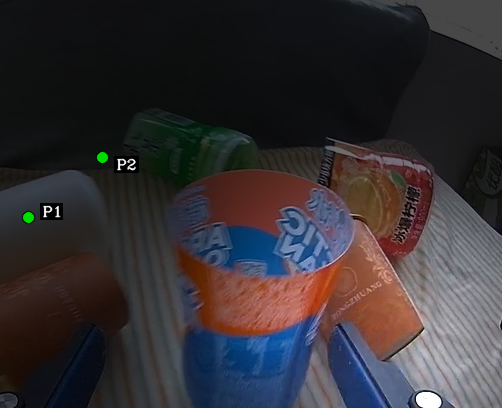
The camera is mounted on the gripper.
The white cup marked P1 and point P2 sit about 8 inches from each other.
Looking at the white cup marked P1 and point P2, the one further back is point P2.
